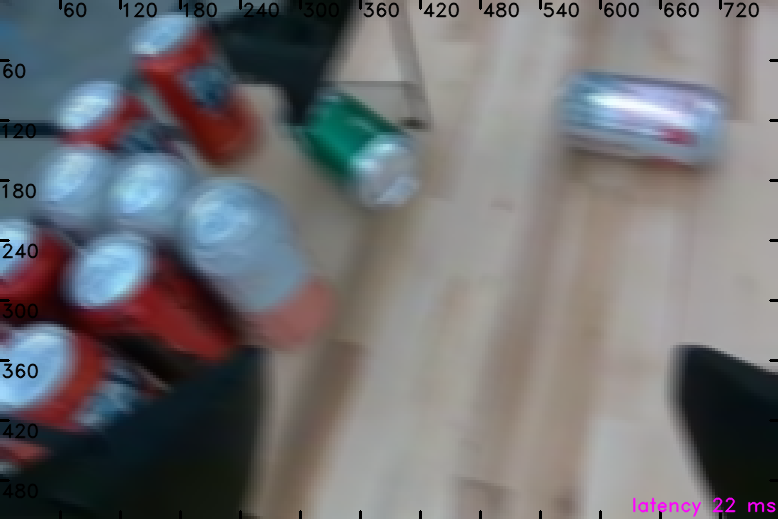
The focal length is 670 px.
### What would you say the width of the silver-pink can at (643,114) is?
0.065 meters wide.

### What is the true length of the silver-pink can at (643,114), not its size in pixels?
About 0.123 meters, I think.

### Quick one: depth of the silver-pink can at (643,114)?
0.524 meters, roughly.

